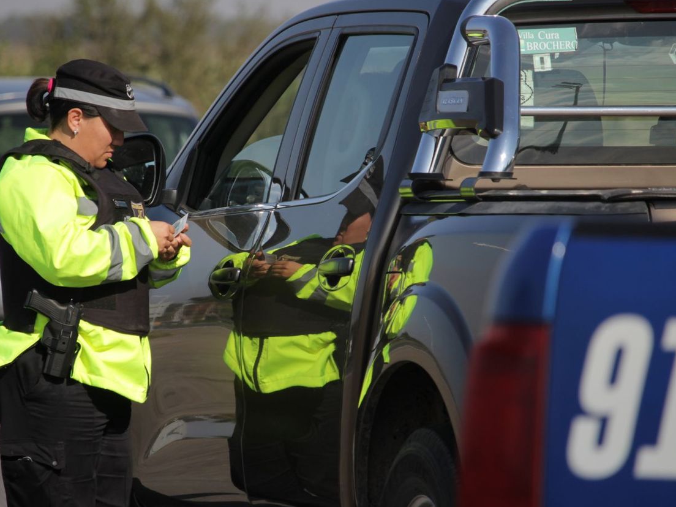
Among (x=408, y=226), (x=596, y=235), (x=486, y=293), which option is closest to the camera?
(x=596, y=235)

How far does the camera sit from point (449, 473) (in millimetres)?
6577

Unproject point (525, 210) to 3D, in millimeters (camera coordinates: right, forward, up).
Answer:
(406, 6477, 93)

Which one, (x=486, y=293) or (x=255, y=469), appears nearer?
(x=486, y=293)

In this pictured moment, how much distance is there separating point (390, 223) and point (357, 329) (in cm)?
29

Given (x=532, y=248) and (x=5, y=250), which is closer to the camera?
(x=532, y=248)

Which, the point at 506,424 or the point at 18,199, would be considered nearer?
the point at 506,424

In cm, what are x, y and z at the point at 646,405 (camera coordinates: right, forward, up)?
(44, 429, -22)

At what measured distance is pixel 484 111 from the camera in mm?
7067

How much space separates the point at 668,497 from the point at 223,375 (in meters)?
4.86

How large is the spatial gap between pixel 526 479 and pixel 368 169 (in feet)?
12.9

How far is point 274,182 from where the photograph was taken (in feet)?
30.9

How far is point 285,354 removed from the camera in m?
8.50

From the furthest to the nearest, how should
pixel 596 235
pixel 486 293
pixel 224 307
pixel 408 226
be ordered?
pixel 224 307 > pixel 408 226 > pixel 486 293 > pixel 596 235

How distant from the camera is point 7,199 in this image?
329 inches

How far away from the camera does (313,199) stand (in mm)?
8750

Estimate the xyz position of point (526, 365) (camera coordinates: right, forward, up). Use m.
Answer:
(0.27, 4.34, -0.16)

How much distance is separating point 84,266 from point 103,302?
1.41ft

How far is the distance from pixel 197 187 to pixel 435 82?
2.96 meters

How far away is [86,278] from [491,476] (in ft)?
12.9

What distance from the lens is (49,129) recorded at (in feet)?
29.4

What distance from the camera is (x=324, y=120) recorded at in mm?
9094

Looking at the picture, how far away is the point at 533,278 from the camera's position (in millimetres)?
4355
